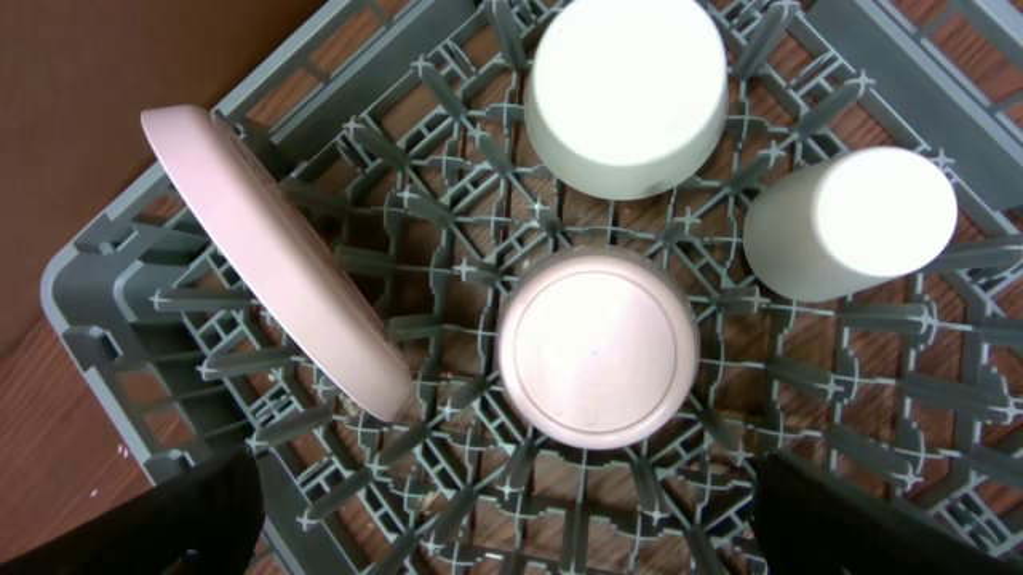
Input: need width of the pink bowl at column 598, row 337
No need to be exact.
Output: I'd estimate 0.10 m.
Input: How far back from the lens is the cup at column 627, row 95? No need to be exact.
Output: 0.27 m from the camera.
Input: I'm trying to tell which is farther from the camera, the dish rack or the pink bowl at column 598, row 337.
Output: The dish rack lies farther out.
